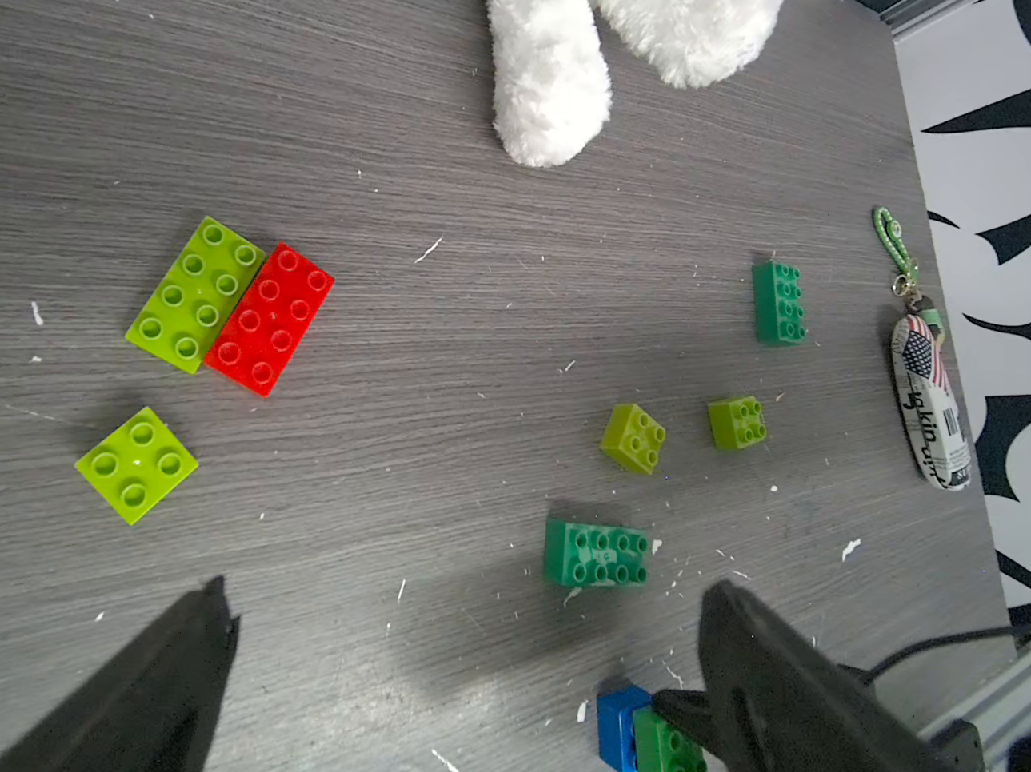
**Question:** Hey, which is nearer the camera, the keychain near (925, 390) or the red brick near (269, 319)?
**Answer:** red brick

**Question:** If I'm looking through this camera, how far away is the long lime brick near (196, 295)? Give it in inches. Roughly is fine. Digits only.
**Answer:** 10

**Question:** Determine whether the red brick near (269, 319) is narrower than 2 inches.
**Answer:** Yes.

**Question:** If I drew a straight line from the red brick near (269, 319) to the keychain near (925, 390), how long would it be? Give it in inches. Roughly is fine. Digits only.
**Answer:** 24

